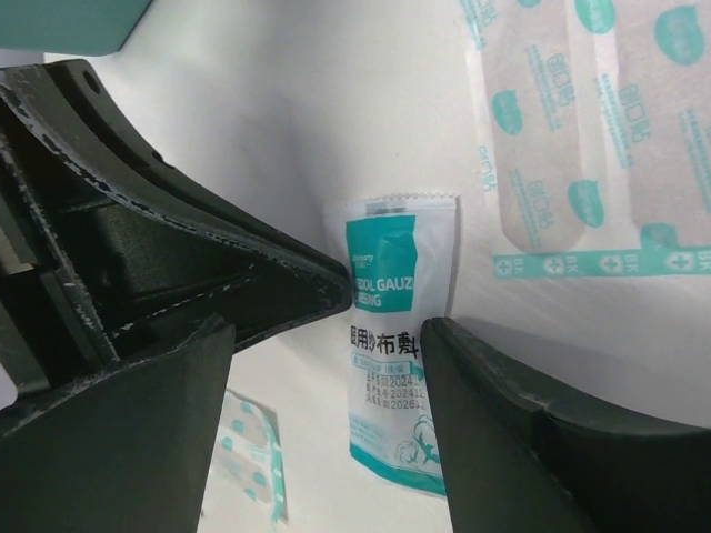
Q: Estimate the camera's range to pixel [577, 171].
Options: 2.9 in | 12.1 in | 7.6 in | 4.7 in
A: 4.7 in
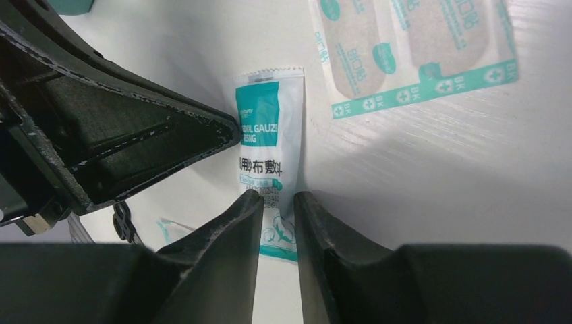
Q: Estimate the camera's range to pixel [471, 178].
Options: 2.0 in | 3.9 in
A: 3.9 in
